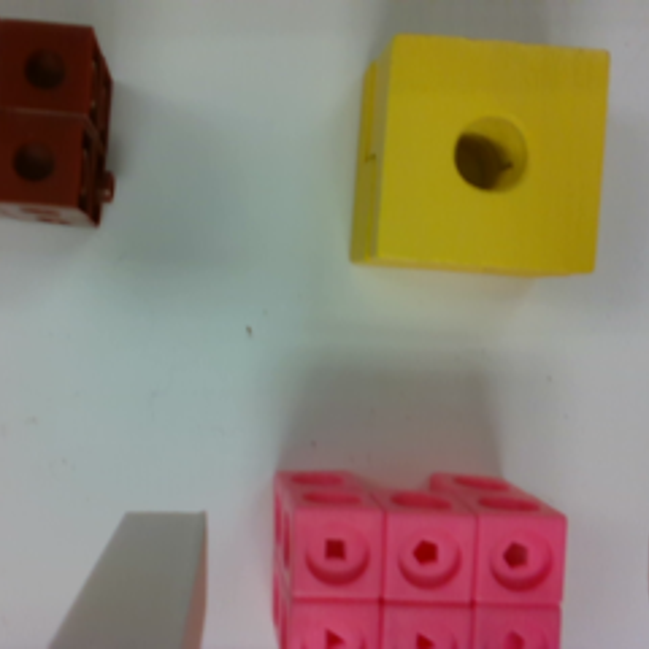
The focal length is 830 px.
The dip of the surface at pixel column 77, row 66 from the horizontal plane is 9 degrees.
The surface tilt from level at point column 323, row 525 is 9 degrees.
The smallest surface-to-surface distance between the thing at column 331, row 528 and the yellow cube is 2.0 inches.
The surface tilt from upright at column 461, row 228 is 89 degrees.
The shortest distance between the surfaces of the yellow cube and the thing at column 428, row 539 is 2.0 inches.
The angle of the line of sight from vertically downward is 9 degrees.
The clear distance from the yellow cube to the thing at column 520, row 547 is 2.0 inches.
